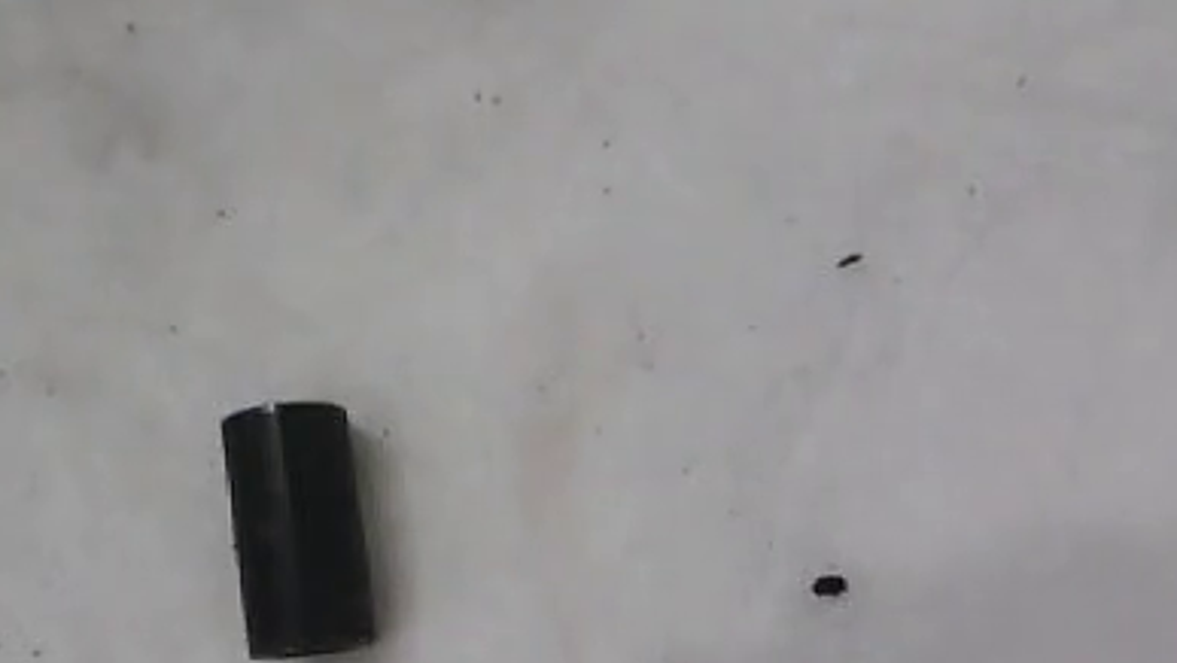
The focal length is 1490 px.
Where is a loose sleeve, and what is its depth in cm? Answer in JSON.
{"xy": [296, 530], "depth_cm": 20.4}
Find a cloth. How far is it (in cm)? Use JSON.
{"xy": [971, 348], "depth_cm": 20.5}
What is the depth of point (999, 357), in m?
0.20
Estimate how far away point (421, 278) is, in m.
0.22
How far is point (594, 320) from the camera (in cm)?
21.3
